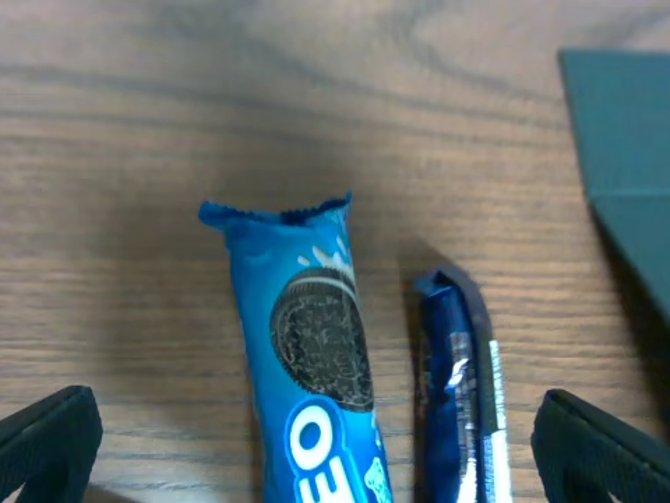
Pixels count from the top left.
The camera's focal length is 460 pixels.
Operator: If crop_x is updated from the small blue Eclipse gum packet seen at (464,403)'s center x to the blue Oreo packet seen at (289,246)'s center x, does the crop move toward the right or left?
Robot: Left.
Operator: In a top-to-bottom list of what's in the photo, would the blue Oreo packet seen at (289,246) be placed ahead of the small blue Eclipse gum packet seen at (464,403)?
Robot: Yes.
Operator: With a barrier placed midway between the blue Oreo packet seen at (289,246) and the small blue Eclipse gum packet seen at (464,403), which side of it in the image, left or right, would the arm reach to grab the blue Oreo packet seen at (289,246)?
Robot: Left.
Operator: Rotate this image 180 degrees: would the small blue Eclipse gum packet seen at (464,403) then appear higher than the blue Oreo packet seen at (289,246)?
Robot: Yes.
